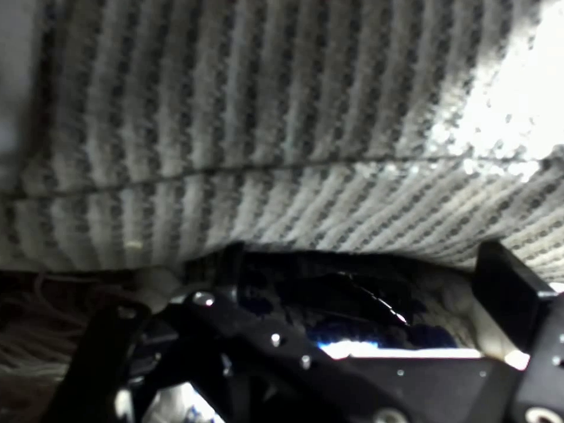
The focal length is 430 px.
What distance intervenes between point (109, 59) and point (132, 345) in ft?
0.200

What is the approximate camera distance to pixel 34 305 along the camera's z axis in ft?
0.462

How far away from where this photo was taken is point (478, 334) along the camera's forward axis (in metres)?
0.170

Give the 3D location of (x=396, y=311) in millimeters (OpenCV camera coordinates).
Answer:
(44, 39, 168)

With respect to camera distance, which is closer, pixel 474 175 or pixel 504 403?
pixel 504 403

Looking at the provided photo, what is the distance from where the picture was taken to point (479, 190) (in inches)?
4.57

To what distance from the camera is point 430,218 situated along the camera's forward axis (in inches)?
4.95

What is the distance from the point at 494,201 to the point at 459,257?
45 mm

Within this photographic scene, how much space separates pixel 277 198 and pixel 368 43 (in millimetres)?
40

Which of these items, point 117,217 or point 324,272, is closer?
point 117,217

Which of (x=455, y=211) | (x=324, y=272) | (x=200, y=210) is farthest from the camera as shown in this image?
(x=324, y=272)

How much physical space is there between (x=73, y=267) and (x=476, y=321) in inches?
5.98

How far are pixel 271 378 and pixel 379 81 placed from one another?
0.067 metres

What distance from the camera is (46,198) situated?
8.5cm

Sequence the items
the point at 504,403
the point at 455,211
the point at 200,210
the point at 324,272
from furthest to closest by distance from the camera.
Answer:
1. the point at 324,272
2. the point at 455,211
3. the point at 200,210
4. the point at 504,403

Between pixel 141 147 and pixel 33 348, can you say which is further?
pixel 33 348

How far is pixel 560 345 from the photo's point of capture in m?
0.092

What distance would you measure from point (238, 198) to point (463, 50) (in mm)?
61

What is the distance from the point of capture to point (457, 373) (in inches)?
3.59

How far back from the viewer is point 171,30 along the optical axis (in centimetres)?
8.8

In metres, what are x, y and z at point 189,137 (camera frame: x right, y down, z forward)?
(-0.019, -0.015, 0.088)

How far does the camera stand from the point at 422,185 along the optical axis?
110mm

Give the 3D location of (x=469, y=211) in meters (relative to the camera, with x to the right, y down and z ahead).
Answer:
(0.054, 0.000, 0.125)
